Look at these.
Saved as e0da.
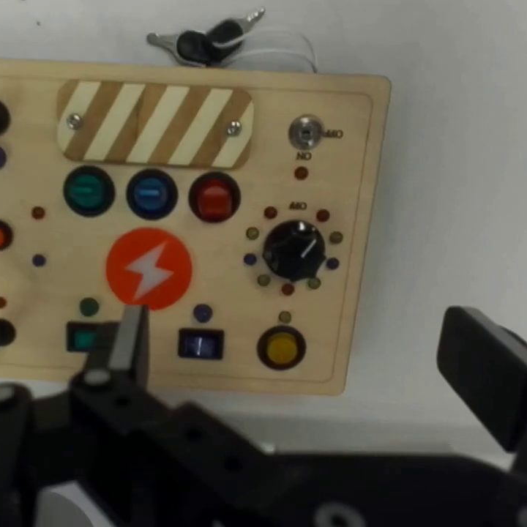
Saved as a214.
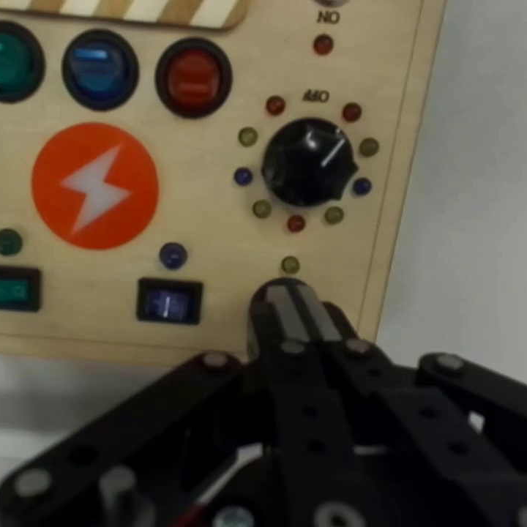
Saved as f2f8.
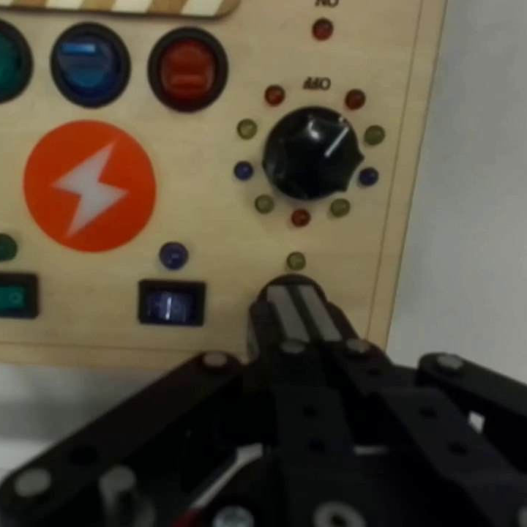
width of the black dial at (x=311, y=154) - 0.026 m.
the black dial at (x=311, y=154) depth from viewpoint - 0.142 m.
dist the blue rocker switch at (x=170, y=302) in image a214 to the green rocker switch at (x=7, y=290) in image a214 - 0.053 m.
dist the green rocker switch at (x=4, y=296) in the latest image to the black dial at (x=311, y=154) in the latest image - 0.102 m.
